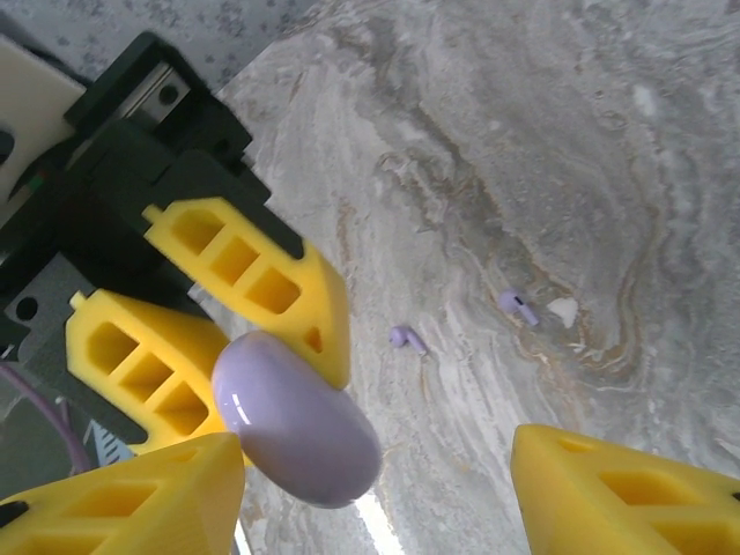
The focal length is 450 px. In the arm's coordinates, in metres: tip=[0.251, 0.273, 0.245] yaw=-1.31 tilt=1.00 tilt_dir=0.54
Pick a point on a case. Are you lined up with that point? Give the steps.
Case: pixel (295, 427)
Where the gripper would land if lowered straight down: (520, 490)
Gap right in the image ~ -0.015 m
Gap up in the image ~ 0.004 m
Image right, in the arm's axes = (cos(yaw), sin(yaw)) = (cos(-1.31), sin(-1.31)) = (0.258, -0.966)
Image up, in the arm's axes = (-sin(yaw), cos(yaw)) = (0.966, 0.258)
Move = gap right * image right + gap up * image up = -0.015 * (0.258, -0.966) + 0.004 * (0.966, 0.258) = (0.000, 0.016) m
Target = tip + move = (0.251, 0.273) + (0.000, 0.016) = (0.251, 0.289) m
Distance to move = sqrt(0.000**2 + 0.016**2) = 0.016 m
Lined up (within 0.02 m)? 0.016 < 0.02, so yes
